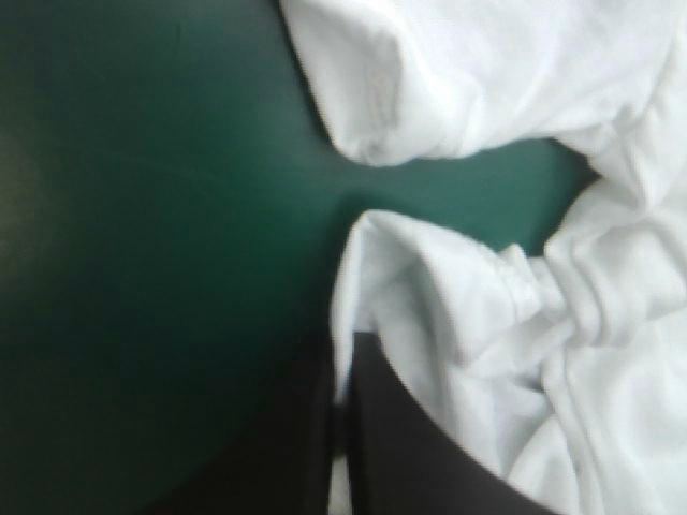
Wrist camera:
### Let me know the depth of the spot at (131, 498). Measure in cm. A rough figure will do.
Around 12 centimetres.

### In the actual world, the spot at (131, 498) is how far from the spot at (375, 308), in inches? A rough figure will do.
Around 3 inches.

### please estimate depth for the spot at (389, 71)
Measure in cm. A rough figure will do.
Around 9 centimetres.

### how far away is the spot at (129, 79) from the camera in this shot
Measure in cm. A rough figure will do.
Around 9 centimetres.

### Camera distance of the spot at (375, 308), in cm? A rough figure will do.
Around 11 centimetres.

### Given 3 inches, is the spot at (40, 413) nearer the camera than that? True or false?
False.

